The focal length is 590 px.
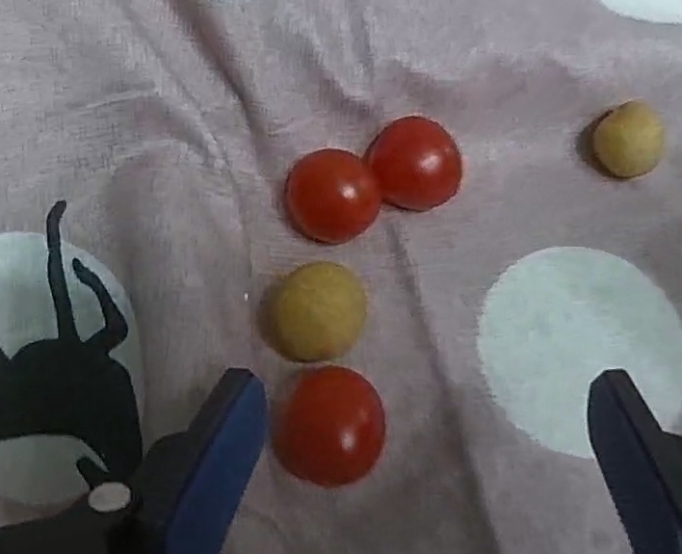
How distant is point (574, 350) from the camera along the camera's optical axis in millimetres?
165

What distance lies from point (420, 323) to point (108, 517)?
113mm

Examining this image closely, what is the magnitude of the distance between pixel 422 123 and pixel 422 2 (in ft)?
0.147

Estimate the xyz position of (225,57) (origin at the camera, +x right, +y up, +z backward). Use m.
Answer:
(-0.036, 0.064, -0.166)

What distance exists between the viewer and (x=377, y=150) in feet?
0.598

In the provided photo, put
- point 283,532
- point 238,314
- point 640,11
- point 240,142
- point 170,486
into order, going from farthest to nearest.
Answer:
point 640,11 > point 240,142 > point 238,314 > point 283,532 > point 170,486

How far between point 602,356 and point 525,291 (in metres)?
0.032

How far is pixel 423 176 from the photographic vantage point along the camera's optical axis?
18.0cm

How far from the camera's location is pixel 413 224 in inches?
7.48

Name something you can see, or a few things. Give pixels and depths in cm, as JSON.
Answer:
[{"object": "red tomato", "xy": [331, 427], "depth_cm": 13.7}, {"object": "yellow fruit", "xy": [314, 311], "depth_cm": 15.4}]

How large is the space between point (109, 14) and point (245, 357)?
0.330 ft

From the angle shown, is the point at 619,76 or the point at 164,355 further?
the point at 619,76

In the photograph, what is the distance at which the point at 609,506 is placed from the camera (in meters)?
0.140

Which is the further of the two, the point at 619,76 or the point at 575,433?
the point at 619,76

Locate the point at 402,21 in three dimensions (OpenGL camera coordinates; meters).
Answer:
(0.019, 0.084, -0.182)

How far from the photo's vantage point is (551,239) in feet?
0.607

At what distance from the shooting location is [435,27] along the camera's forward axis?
185 mm

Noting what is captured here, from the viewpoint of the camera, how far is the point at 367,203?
177 millimetres
